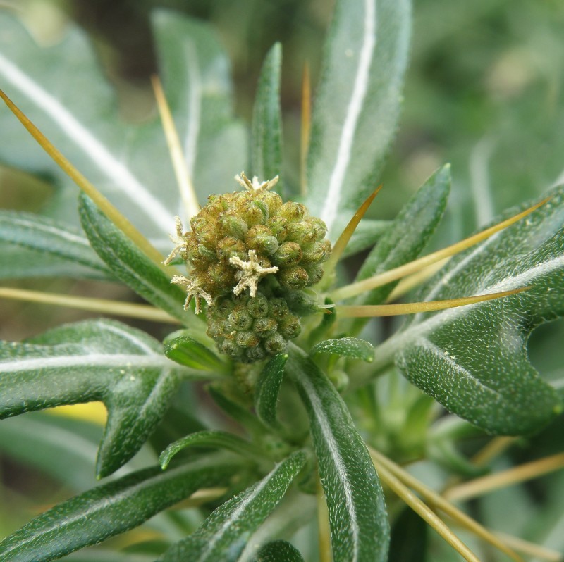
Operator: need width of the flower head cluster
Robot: 0.3 inches
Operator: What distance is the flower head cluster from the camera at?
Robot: 1.9 inches
